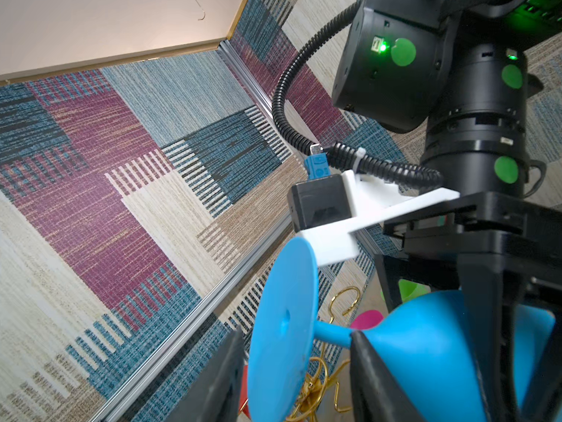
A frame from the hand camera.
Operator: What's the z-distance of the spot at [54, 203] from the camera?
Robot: about 49.2 cm
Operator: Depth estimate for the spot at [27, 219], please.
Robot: about 46.5 cm
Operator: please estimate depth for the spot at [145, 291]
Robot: about 53.7 cm
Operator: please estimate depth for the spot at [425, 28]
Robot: about 14.2 cm
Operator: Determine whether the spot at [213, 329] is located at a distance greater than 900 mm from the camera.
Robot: no
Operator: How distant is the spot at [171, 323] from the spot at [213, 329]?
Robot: about 9.4 cm
